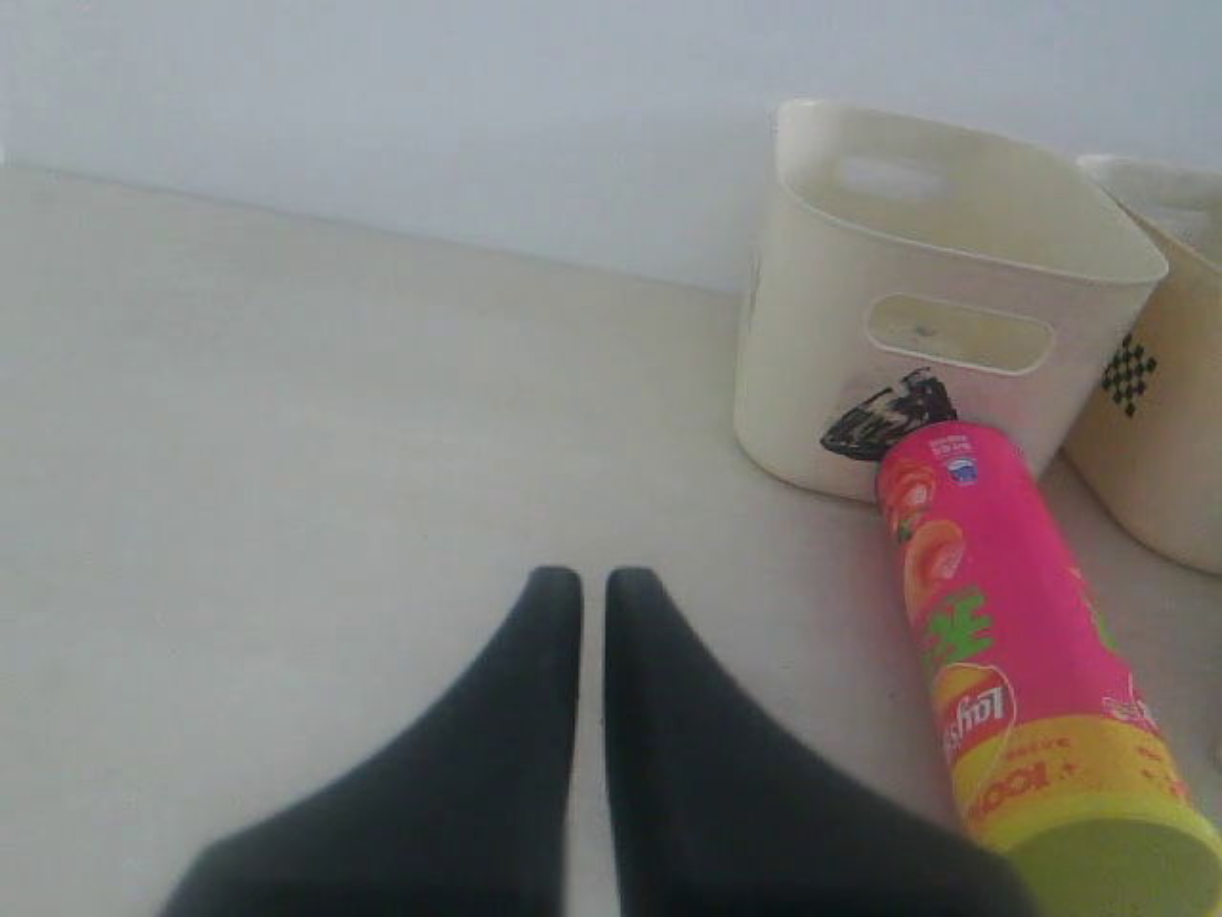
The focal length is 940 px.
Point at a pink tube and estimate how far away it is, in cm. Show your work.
Pixel: (1003, 671)
Edge pixels: (941, 739), (1112, 650)
Apparent span = √((1112 − 941)² + (739 − 650)²) = 193 px
True span ≈ 6.3 cm
Distance from the camera = focal length × true span ÷ apparent span = 940 × 6.3 ÷ 193 = 30.7 cm
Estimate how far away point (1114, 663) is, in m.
0.312
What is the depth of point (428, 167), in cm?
64.8
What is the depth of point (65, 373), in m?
0.464
